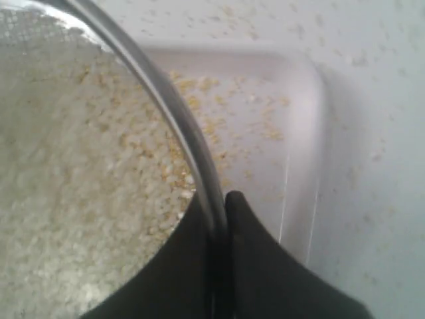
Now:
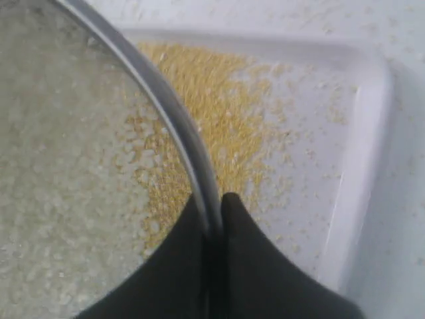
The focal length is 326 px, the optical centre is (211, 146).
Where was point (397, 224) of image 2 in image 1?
[344, 241]
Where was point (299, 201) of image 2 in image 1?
hidden
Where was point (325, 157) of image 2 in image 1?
[265, 178]
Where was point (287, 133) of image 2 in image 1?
[223, 156]
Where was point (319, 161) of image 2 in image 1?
[259, 183]
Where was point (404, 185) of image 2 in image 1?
[347, 199]
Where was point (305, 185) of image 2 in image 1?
hidden
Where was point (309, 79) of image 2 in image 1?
[239, 93]
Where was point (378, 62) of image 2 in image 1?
[309, 71]
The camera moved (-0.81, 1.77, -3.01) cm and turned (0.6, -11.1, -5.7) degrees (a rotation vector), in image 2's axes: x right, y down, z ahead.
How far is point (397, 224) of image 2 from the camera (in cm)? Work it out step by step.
Same point in image 1: (344, 241)
Lens distortion: small
Corrected for the turn = (344, 241) rotated by (-0.6, 11.1, 5.7) degrees = (414, 272)
Shift in y = 272 − 224 = 48 px
Pixels from centre = 272 − 146 = 126 px
Depth = (focal length × move down − pixels from centre × move ahead) / shift = (326 × 1.77 − 126 × (-3.01)) / 48 = (577.02 − (-379.26)) / 48 = 956.28 / 48 = 19.9 cm
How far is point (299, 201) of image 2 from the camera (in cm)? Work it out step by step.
Same point in image 1: hidden, so can't triangulate
Depth ≈ 21.0 cm
